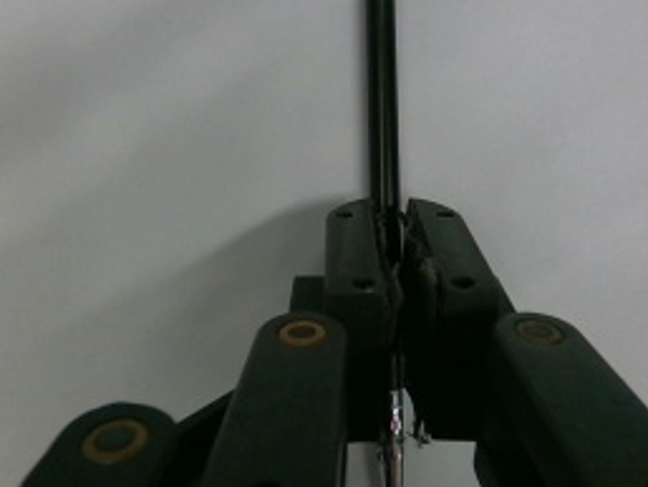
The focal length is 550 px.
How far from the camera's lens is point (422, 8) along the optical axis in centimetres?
11.0

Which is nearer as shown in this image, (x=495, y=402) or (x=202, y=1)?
(x=495, y=402)

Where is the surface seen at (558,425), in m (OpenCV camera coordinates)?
(0.023, 0.018, 0.053)

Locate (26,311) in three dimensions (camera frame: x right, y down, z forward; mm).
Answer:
(-57, 13, 107)

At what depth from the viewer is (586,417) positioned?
0.054 m

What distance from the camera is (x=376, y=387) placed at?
7.5 centimetres

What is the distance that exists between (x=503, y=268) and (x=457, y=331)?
4.3 centimetres

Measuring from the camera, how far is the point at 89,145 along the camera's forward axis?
4.24 inches

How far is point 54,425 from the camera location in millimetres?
108

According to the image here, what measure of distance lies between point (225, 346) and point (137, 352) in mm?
17

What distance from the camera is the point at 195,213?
0.108 meters

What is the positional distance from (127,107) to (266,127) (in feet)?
0.090

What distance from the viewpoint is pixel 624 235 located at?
0.111m

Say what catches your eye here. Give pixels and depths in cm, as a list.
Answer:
- paintbrush (381, 66): 10.8 cm
- table (56, 117): 10.8 cm

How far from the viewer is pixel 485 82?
0.362 ft

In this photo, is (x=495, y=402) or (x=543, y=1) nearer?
(x=495, y=402)
